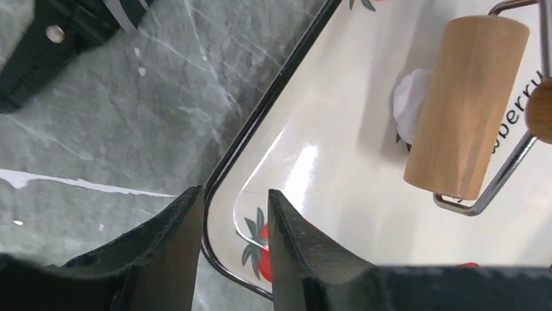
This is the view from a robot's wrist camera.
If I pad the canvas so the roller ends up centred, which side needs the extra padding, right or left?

right

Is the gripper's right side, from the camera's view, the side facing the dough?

yes

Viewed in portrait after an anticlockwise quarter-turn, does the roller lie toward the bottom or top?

top

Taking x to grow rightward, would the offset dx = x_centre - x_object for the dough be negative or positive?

negative

